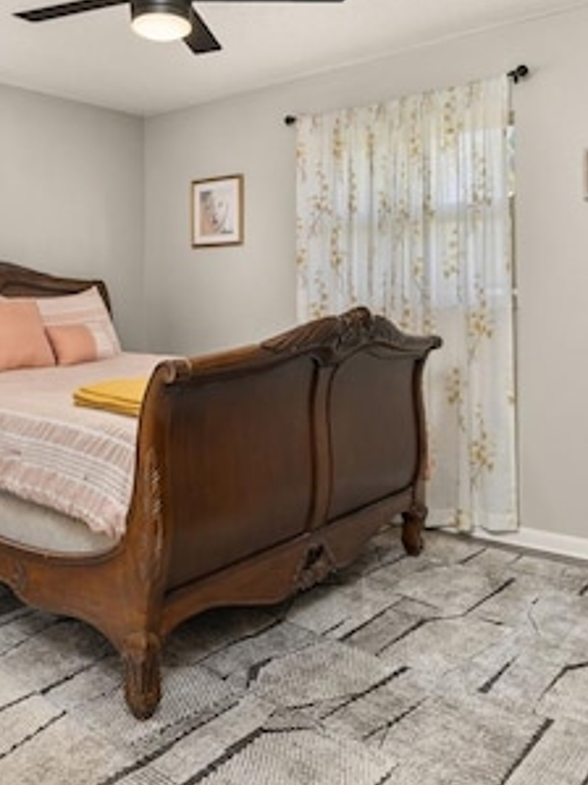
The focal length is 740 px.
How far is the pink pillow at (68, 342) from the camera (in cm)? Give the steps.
Opposite edges: (49, 343), (97, 344)
Real span ≈ 27.3 cm
Span in pixels = √((97 − 49)² + (344 − 343)²) = 48 px
Distance = focal length × real span ÷ span in pixels = 740 × 27.3 ÷ 48 = 420.9 cm
